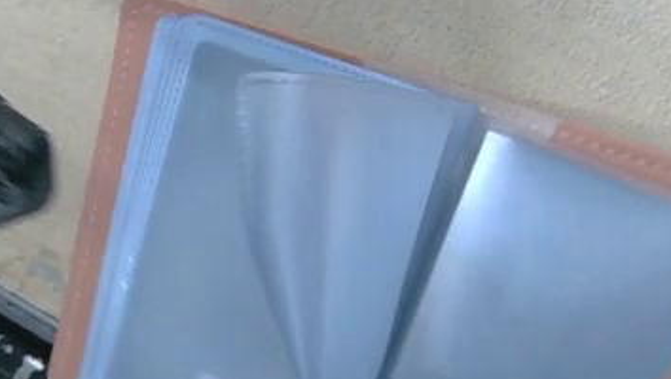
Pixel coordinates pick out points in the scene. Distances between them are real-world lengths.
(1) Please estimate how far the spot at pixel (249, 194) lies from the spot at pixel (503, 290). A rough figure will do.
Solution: 6 cm
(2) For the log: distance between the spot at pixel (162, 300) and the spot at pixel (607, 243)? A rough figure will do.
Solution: 10 cm
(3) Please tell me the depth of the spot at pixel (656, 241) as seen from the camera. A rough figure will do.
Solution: 16 cm
